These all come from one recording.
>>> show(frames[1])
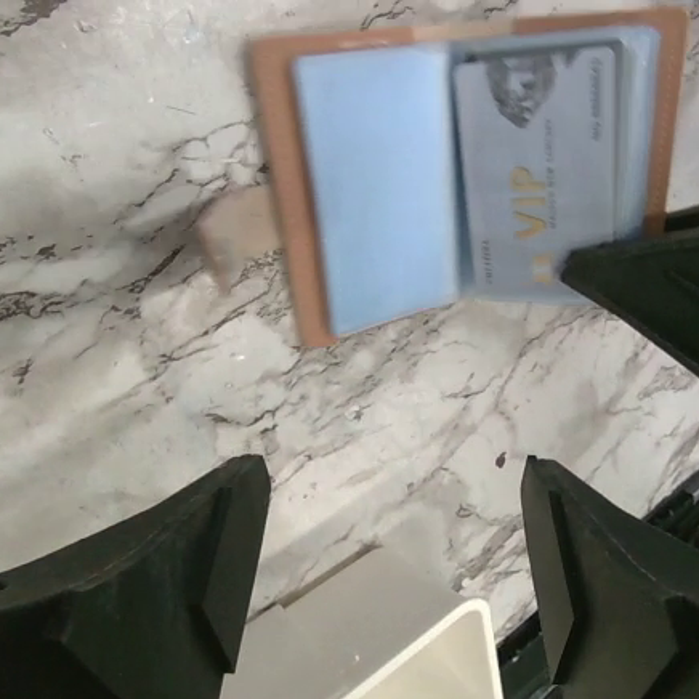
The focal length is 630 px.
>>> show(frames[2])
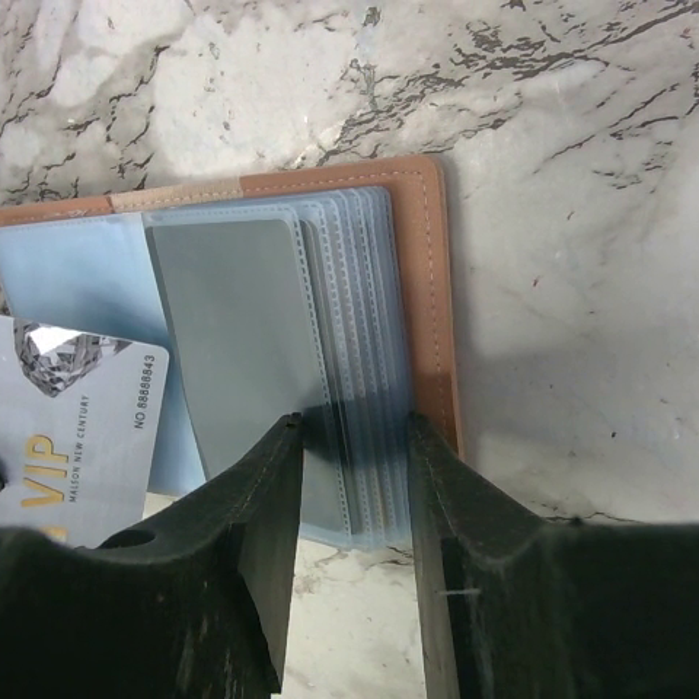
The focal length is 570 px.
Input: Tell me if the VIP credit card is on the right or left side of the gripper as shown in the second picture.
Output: Left
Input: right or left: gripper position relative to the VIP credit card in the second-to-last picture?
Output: Left
